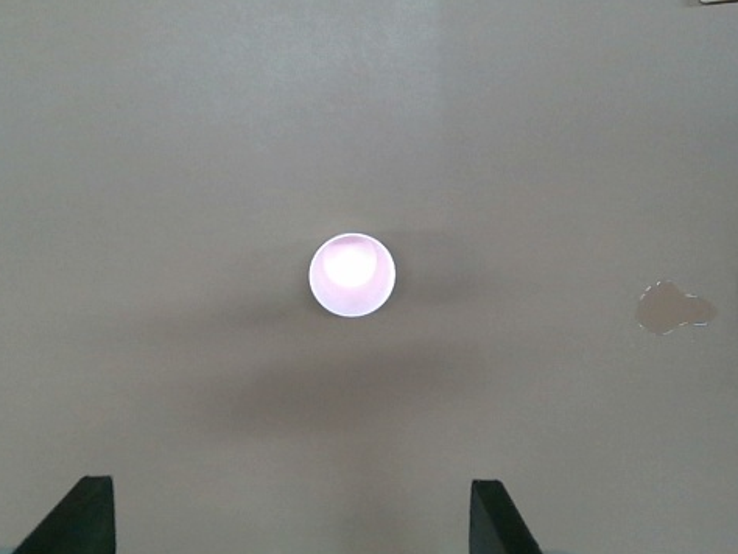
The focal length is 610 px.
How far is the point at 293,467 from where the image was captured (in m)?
0.668

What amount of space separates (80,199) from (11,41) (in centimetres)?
16.2

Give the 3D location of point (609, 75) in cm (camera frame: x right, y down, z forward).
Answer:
(23.4, -19.7, 59.7)

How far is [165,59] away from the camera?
564 mm

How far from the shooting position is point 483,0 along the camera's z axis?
57.3 cm

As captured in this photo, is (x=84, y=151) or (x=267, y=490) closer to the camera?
(x=84, y=151)

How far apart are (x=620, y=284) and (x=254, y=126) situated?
0.410 m

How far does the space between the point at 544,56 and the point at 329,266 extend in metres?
0.293

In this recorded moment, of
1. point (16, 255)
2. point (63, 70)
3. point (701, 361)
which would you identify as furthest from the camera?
point (701, 361)

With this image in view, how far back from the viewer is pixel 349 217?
610 mm

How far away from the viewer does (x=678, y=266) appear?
2.119ft

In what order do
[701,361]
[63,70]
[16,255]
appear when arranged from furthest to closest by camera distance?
[701,361] → [16,255] → [63,70]

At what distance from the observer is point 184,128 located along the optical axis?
579 mm

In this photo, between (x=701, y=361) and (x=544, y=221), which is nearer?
(x=544, y=221)

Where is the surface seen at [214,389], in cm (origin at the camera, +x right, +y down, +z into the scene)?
(-16.7, 12.1, 64.2)

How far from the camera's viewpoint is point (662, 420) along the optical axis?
684mm

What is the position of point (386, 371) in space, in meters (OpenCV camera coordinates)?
(0.018, 0.100, 0.650)

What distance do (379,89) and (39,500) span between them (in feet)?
1.905

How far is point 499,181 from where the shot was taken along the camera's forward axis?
0.613 meters

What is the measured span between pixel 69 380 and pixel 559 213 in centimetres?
54.4

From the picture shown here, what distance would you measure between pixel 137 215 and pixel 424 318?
1.025 ft

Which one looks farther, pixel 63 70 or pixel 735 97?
pixel 735 97

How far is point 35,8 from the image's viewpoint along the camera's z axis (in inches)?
21.44
